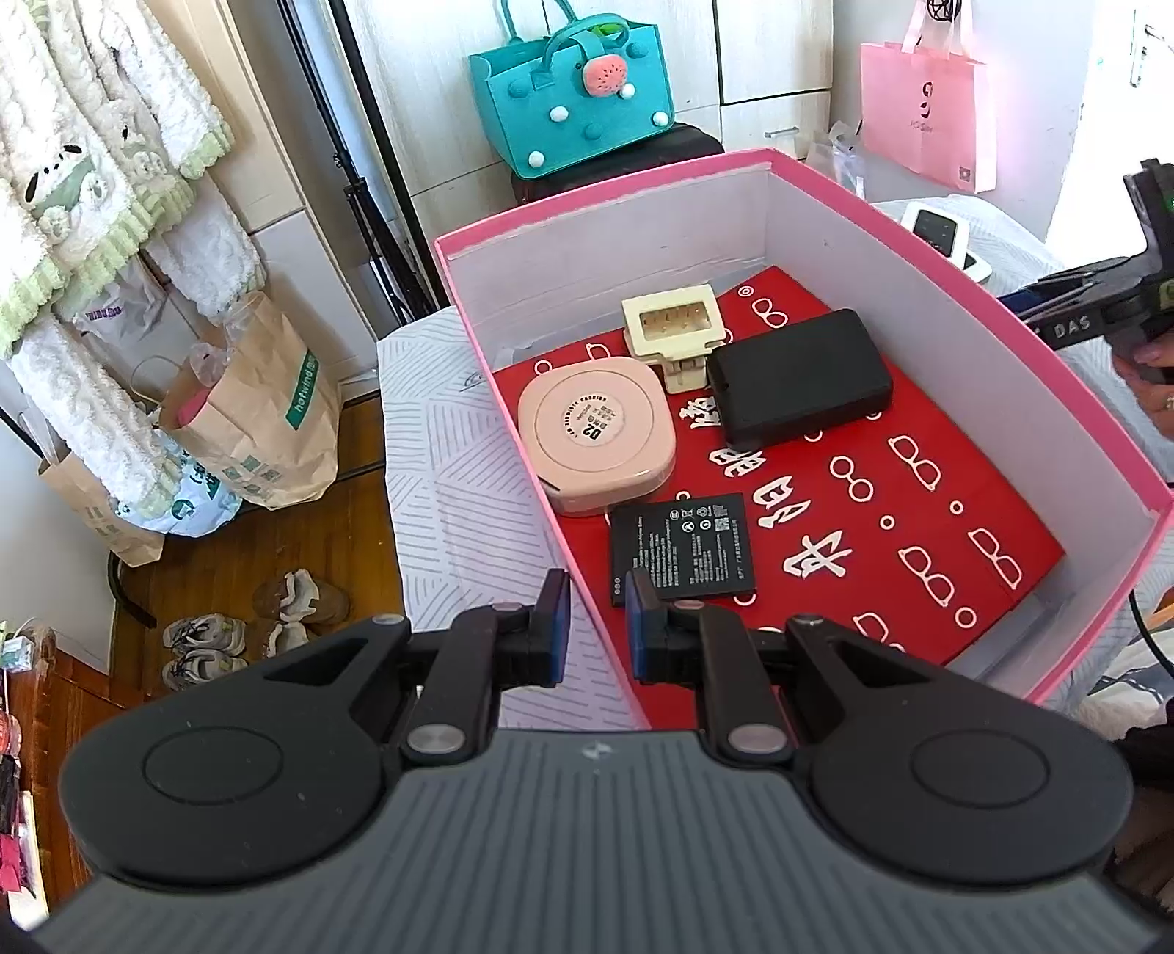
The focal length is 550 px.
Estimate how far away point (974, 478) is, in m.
0.219
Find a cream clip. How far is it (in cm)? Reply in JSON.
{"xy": [676, 329], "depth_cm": 29.4}
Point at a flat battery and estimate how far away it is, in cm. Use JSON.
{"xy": [681, 550], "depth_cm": 23.6}
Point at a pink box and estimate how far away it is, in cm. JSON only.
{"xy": [808, 183], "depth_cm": 26.5}
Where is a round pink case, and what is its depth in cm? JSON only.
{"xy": [596, 439], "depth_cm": 25.3}
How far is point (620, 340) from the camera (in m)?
0.315
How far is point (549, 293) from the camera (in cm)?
30.0
